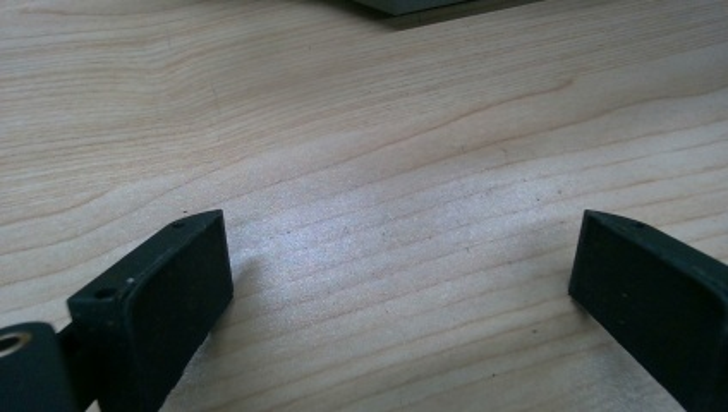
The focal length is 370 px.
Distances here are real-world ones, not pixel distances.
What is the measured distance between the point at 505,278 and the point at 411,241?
27mm

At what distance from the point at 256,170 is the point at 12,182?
0.244 ft

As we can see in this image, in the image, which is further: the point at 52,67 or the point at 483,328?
the point at 52,67

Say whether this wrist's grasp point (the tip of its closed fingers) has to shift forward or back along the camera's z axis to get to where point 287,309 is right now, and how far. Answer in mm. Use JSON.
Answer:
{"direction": "back", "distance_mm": 18}

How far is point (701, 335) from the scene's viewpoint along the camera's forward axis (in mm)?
58

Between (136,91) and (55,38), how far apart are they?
0.152 ft

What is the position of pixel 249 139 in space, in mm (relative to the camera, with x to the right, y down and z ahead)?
(-37, -21, 120)

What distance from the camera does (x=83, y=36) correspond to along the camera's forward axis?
0.464ft

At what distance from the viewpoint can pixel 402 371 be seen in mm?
89

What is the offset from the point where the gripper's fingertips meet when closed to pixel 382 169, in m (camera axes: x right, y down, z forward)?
(-0.004, -0.019, 0.002)

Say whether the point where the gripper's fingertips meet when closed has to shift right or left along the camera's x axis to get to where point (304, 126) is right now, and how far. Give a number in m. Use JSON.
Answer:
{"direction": "left", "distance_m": 0.029}

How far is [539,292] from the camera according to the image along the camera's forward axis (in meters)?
0.098

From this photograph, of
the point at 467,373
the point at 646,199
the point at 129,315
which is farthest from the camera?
the point at 646,199

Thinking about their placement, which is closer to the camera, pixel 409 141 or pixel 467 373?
pixel 467 373

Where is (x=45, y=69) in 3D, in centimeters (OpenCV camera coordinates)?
(-11.5, -5.0, 13.4)

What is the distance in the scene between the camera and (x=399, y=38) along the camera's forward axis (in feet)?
0.462

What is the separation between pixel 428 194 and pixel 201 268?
0.213 ft

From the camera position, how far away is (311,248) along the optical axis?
104 mm

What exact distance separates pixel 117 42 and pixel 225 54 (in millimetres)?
43

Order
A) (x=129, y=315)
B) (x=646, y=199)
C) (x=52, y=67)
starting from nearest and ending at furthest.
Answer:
(x=129, y=315) → (x=646, y=199) → (x=52, y=67)

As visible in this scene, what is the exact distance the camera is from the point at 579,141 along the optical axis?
0.392ft

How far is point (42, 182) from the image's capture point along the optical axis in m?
0.113

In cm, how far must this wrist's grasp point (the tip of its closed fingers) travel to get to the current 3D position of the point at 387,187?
1.3

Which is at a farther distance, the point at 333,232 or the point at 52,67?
the point at 52,67

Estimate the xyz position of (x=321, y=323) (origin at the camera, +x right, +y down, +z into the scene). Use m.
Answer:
(-0.011, 0.030, 0.095)

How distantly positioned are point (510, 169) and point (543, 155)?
0.041 ft

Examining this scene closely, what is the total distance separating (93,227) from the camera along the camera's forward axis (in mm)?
106
